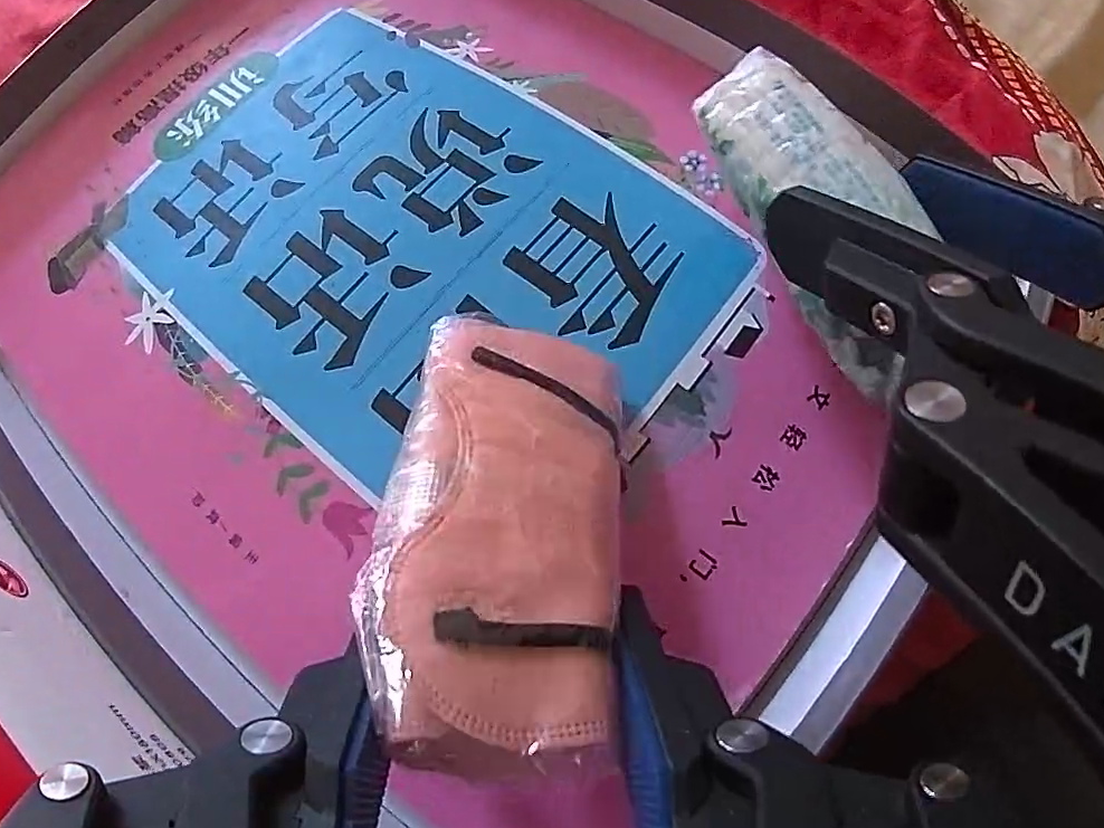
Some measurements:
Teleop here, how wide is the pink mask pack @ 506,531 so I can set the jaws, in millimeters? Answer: 38mm.
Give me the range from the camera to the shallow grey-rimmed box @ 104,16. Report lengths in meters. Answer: 0.186m.
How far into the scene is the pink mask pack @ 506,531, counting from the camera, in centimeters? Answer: 9.7cm.
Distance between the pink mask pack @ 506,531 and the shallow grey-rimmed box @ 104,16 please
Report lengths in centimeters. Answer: 24.1cm.
